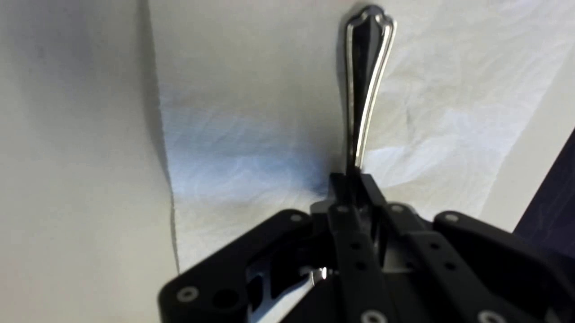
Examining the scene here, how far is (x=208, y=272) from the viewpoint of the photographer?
0.092 m

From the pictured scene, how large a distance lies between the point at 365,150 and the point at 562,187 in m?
1.934

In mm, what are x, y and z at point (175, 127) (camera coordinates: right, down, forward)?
(-48, -15, 138)

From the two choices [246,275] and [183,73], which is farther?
[183,73]

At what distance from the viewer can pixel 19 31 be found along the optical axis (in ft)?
0.366

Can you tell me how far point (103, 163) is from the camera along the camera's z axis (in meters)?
0.142

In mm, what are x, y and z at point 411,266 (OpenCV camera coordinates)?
(37, 31, 99)

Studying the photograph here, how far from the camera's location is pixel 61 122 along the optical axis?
0.130m

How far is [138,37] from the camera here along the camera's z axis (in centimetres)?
11.9

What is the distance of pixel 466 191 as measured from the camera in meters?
0.195

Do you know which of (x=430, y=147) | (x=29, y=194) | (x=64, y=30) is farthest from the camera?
(x=430, y=147)

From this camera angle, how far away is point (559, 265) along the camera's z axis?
0.315ft

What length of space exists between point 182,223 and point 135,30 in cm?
9.2

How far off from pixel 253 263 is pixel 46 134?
101 millimetres

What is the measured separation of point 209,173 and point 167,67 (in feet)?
0.166

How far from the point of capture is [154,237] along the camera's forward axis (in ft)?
0.551

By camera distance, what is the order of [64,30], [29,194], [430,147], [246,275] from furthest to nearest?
1. [430,147]
2. [29,194]
3. [64,30]
4. [246,275]

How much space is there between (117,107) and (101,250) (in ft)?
0.260

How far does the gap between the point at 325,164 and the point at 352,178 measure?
0.015 metres

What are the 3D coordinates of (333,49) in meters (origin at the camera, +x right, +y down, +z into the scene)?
(0.018, -0.046, 0.134)

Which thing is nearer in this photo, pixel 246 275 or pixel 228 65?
pixel 246 275

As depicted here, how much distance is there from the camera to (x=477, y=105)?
0.163m
